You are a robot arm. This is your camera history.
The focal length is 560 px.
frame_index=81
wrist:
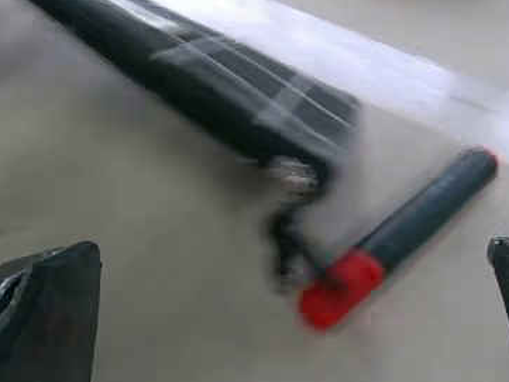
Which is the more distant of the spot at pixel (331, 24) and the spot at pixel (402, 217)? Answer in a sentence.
Ranking the spot at pixel (331, 24) and the spot at pixel (402, 217) by depth, the farther comes out as the spot at pixel (331, 24).
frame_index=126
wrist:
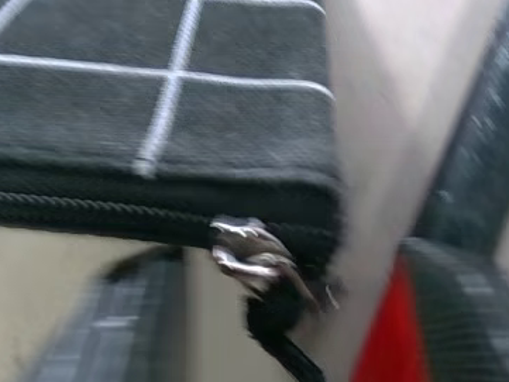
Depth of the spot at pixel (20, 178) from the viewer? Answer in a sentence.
The spot at pixel (20, 178) sits 3.5 inches from the camera.
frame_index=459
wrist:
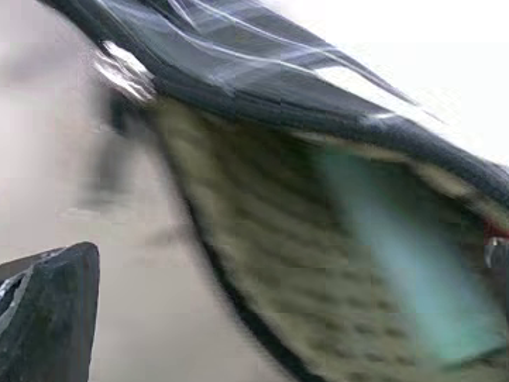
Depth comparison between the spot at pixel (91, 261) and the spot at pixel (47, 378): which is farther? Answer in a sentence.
Seen from the camera, of the spot at pixel (91, 261) and the spot at pixel (47, 378) the further one is the spot at pixel (91, 261).
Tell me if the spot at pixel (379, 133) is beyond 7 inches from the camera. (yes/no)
No.
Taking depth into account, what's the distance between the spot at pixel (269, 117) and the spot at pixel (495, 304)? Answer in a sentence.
Going straight from the spot at pixel (269, 117) to the spot at pixel (495, 304) covers 2.2 inches.
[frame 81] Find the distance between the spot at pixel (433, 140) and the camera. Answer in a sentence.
The range from the camera to the spot at pixel (433, 140) is 9.8 inches.
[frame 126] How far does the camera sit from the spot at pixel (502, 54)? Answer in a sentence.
The spot at pixel (502, 54) appears at a camera distance of 5.3 inches.
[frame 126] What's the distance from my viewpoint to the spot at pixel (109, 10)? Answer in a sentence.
As far as I can tell, the spot at pixel (109, 10) is 5.0 inches from the camera.
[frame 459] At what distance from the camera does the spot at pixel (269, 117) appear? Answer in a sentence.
The scene depth at the spot at pixel (269, 117) is 4.1 inches.
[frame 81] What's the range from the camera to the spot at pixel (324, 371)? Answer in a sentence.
Looking through the camera, the spot at pixel (324, 371) is about 6.6 inches away.
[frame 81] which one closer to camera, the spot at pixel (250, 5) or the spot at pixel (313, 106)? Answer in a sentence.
Between the spot at pixel (250, 5) and the spot at pixel (313, 106), the one closer to the camera is the spot at pixel (313, 106).
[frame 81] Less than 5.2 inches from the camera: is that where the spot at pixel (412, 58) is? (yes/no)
No.
